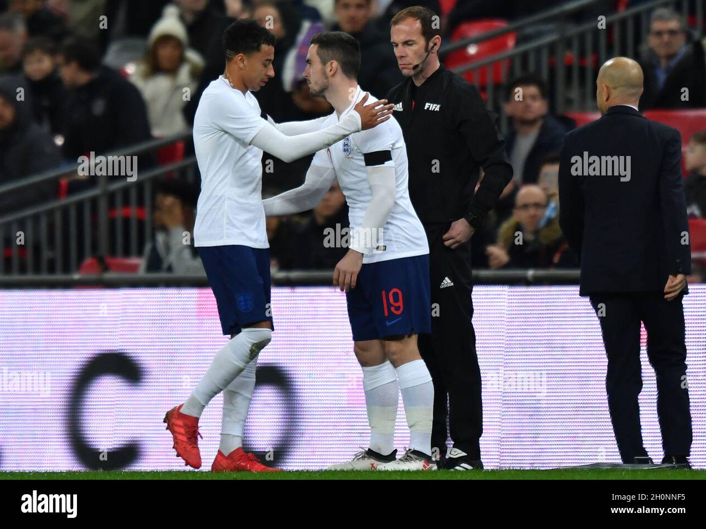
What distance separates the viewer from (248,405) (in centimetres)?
729

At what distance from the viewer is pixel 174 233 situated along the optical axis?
33.8ft

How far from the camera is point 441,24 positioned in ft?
40.3

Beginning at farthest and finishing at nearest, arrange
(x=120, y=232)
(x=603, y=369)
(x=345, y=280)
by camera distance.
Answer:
(x=120, y=232)
(x=603, y=369)
(x=345, y=280)

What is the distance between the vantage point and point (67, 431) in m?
8.57

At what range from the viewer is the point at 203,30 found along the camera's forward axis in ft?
44.9

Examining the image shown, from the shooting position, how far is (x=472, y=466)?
23.7ft

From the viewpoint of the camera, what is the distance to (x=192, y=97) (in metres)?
12.6

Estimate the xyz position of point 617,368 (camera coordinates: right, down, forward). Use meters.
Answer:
(1.36, 0.53, 7.16)

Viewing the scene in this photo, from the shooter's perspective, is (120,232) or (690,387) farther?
(120,232)

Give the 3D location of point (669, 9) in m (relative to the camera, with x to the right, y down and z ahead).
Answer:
(2.67, -2.15, 11.73)

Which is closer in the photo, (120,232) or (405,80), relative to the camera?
(405,80)

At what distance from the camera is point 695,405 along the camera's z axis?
26.5ft

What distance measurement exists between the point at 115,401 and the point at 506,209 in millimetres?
3453

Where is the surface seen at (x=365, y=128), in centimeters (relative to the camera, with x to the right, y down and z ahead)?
(6, -66, 677)

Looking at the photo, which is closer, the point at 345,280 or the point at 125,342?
the point at 345,280

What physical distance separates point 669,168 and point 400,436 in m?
2.35

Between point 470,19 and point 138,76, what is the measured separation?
3270 millimetres

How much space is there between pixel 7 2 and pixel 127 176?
499cm

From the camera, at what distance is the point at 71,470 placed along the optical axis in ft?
27.6

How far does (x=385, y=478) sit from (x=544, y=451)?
2212mm

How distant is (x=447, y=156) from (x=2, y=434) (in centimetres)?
336

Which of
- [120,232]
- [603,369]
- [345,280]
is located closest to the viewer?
[345,280]
